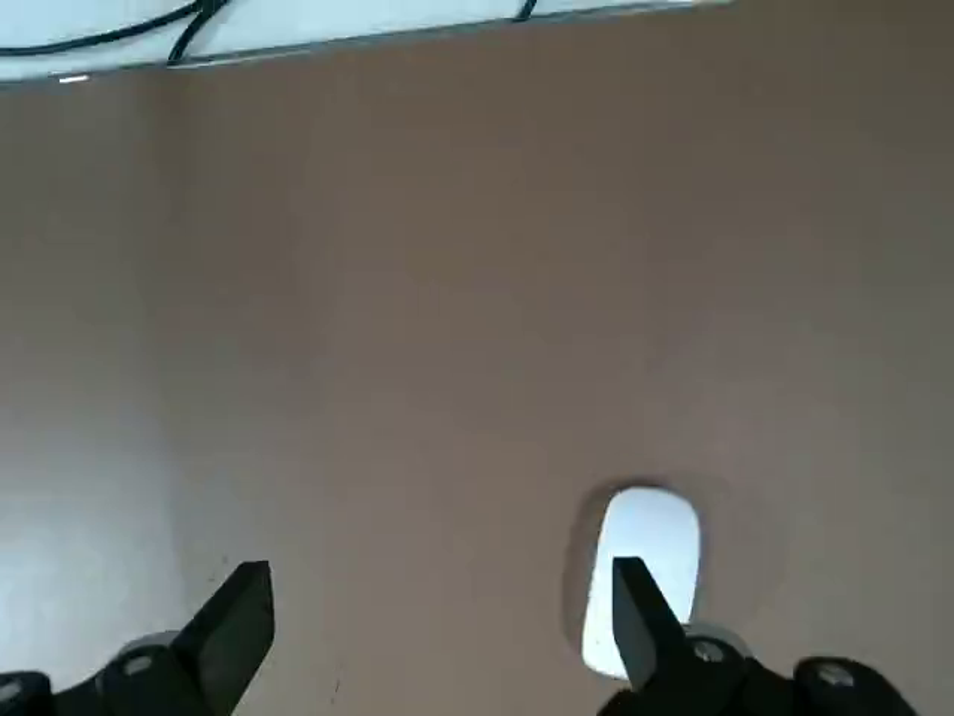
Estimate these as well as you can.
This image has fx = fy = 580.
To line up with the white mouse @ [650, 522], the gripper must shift right.
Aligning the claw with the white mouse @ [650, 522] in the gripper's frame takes 105 mm to the right and 57 mm down.
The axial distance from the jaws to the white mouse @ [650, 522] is 167 mm.
